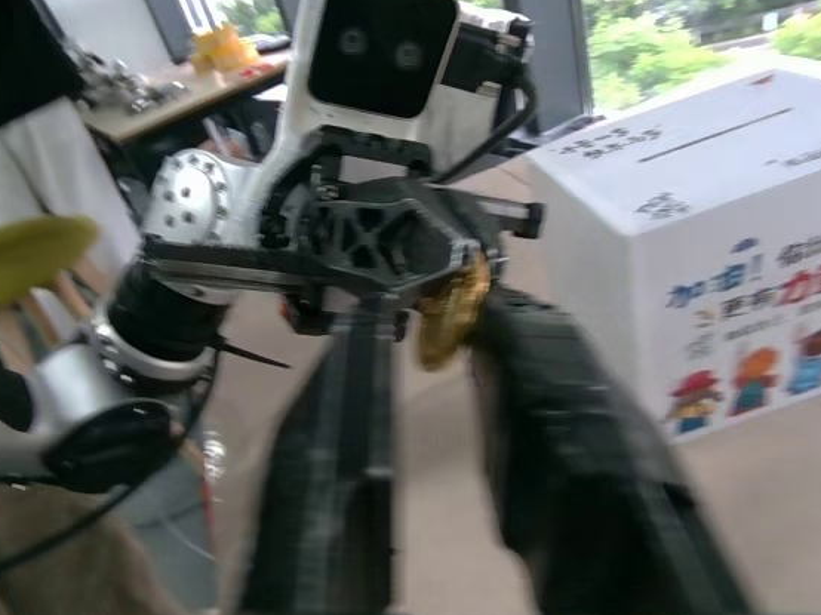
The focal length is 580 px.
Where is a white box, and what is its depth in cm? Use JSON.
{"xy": [698, 234], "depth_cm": 29.7}
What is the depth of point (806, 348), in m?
0.332
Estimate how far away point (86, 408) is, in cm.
31.4
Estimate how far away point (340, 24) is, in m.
0.196
